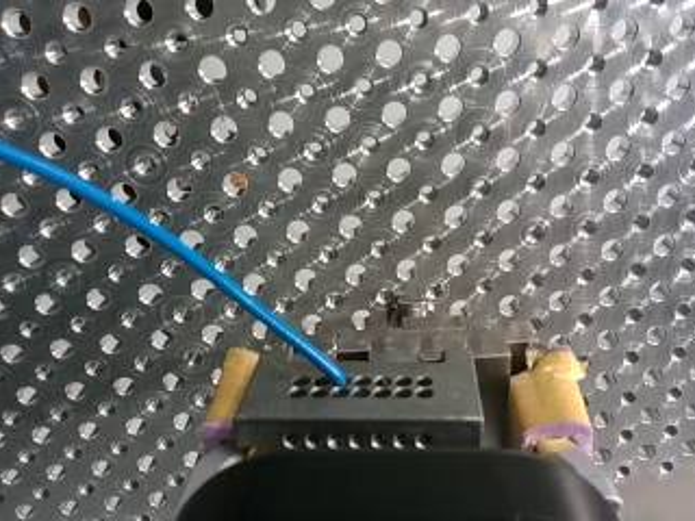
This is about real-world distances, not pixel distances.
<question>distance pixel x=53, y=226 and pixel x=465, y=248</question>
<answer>15.5 cm</answer>
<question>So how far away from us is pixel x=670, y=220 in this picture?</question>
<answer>24.9 cm</answer>
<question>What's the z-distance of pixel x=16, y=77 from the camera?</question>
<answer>23.1 cm</answer>
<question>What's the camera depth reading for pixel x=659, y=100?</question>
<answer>23.2 cm</answer>
